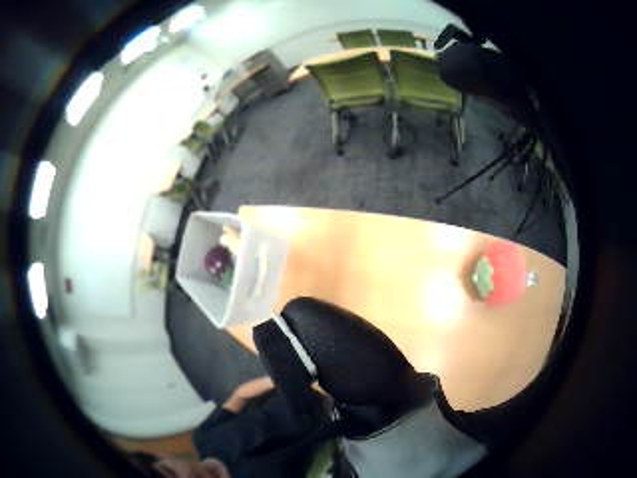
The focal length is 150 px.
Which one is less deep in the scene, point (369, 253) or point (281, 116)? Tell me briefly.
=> Point (369, 253).
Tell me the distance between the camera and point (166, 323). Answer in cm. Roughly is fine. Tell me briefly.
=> Approximately 229 cm.
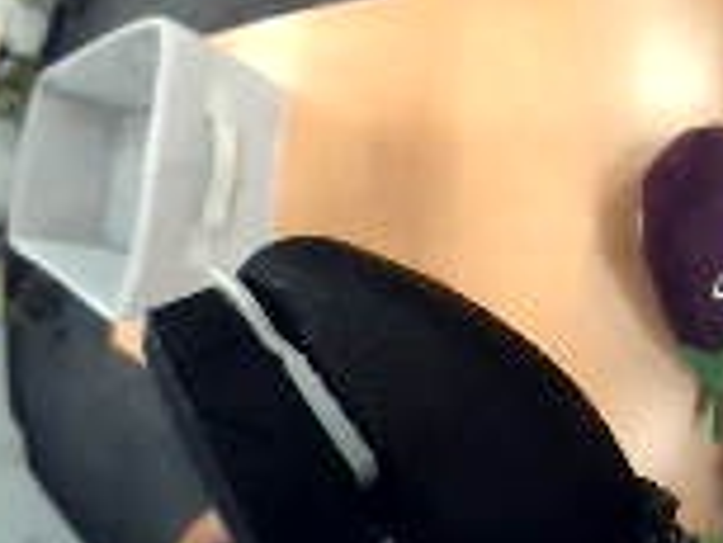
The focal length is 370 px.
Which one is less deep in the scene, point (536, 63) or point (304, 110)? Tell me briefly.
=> Point (536, 63).
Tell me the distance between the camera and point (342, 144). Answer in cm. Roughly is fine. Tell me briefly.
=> Approximately 32 cm.
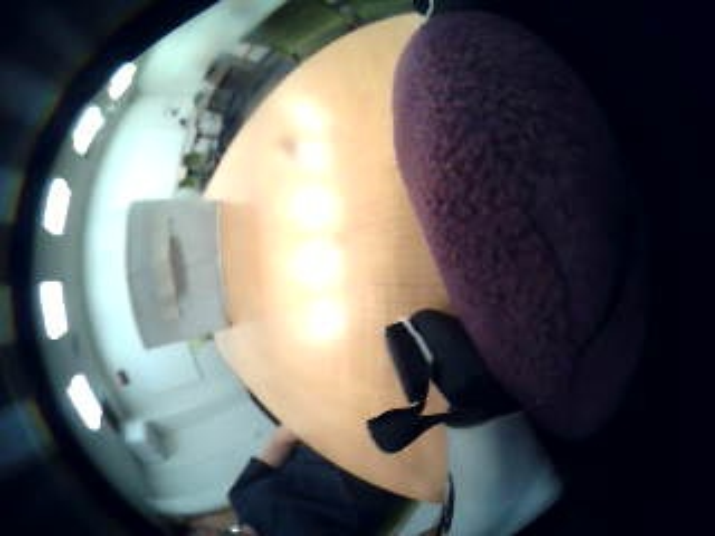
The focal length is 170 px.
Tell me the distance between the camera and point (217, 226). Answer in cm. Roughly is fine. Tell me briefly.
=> Approximately 26 cm.
